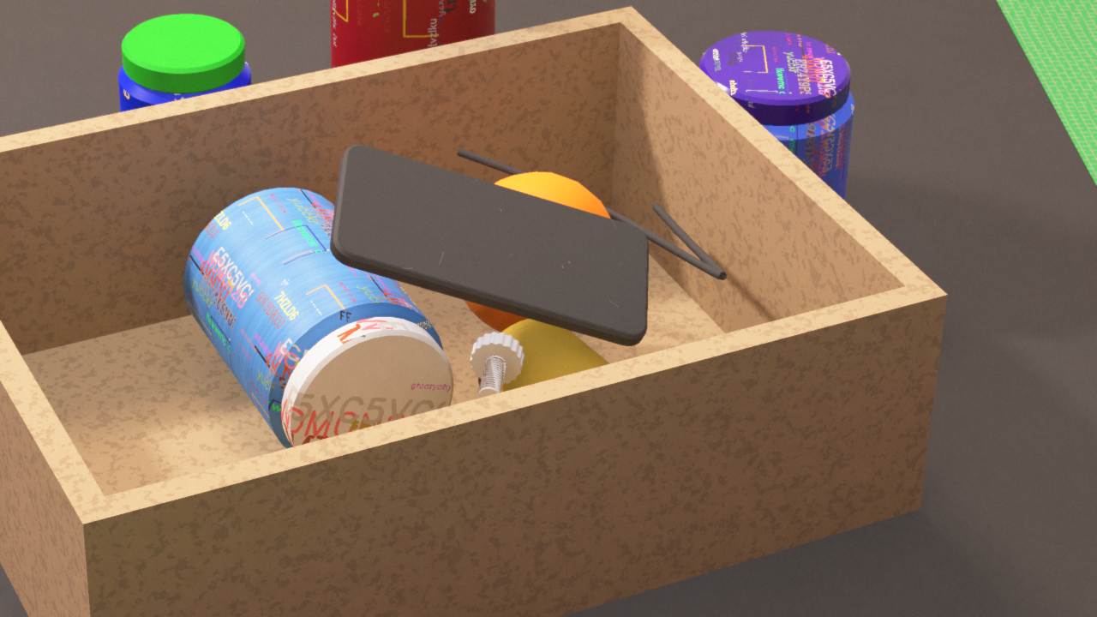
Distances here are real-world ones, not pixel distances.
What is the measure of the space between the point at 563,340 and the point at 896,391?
156mm

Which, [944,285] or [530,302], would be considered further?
[944,285]

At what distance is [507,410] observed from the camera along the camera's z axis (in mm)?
1161

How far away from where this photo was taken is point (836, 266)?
1302mm

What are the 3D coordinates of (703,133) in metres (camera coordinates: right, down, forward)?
(0.077, -0.087, 1.395)

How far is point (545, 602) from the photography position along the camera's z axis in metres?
1.229

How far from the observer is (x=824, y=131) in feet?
4.625

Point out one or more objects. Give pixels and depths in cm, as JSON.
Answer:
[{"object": "bolt", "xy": [495, 362], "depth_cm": 127.6}]

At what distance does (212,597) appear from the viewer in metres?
1.140

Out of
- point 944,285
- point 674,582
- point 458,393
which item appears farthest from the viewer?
point 944,285

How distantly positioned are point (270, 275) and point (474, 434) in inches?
7.43

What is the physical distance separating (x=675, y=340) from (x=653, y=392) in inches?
8.86

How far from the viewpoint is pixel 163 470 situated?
1.314 meters

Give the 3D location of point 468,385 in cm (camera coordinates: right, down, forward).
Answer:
(-3.9, 3.8, 137.8)

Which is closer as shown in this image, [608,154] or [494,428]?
[494,428]

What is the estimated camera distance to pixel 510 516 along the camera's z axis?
1192mm

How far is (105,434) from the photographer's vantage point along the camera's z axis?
133.6 centimetres

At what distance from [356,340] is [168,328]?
0.185 metres
